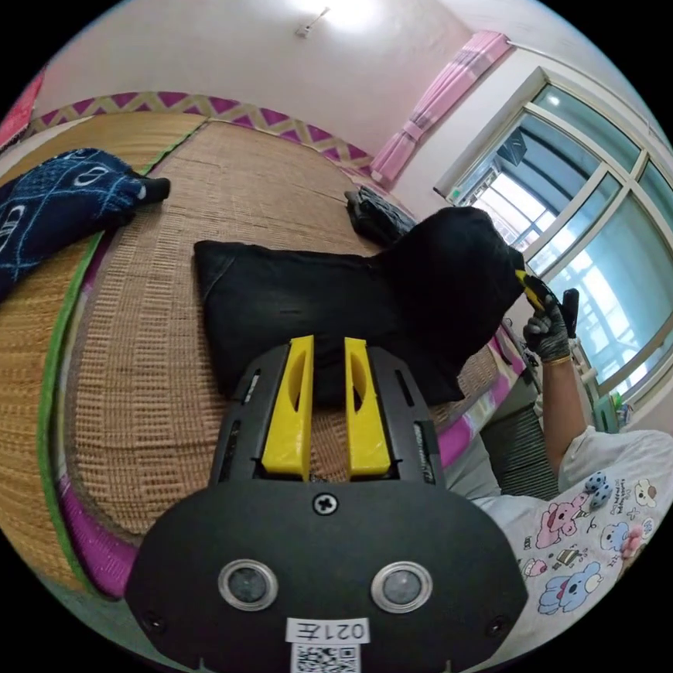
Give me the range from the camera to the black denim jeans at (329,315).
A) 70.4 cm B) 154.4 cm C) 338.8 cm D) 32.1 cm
D
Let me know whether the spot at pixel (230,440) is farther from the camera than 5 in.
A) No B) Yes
A
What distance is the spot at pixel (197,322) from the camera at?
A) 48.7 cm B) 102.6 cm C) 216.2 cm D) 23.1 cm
D
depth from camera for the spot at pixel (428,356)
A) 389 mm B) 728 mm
A
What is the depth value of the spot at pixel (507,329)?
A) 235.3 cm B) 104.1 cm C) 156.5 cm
B
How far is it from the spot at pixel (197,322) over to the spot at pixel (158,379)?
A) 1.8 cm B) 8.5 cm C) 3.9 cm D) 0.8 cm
B
